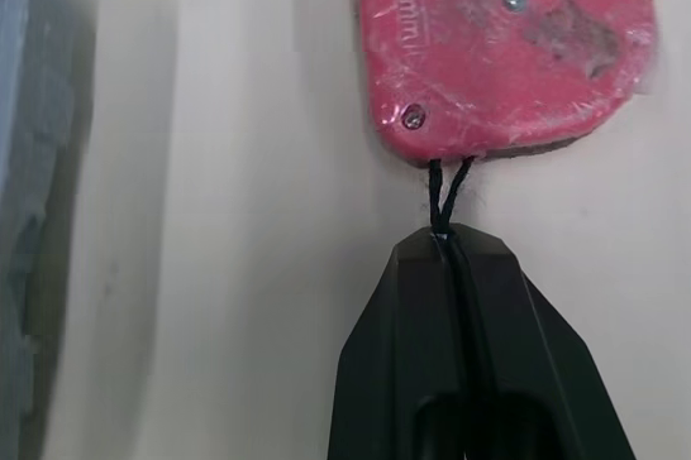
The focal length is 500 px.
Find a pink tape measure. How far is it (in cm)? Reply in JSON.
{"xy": [498, 15], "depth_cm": 9.6}
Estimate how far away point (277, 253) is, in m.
0.10
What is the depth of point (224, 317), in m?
0.10
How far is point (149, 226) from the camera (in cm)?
10.4
